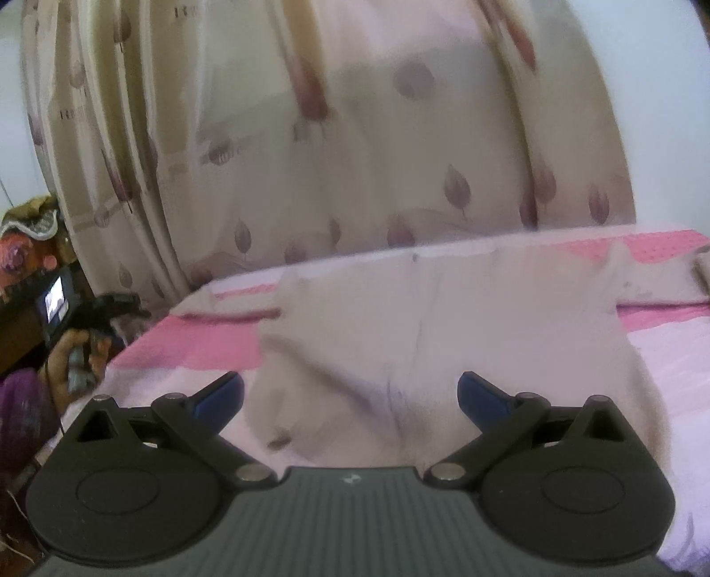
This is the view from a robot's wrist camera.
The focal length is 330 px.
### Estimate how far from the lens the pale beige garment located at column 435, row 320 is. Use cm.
38.2

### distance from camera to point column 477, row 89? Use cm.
48.2

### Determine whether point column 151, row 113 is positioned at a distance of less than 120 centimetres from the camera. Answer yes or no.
Yes

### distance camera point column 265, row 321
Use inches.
20.0

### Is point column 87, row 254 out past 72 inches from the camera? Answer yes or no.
No

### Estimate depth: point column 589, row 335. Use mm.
277

